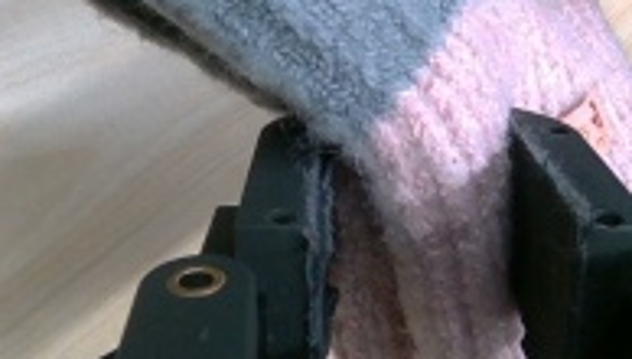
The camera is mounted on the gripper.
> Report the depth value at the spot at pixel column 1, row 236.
~19.9 centimetres
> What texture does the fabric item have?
fuzzy, ribbed knit
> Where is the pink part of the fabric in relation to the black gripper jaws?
The pink part of the fabric is between the two black gripper jaws.
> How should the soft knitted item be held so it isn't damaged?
gently, without snagging the yarn
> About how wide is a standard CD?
about 12 centimetres
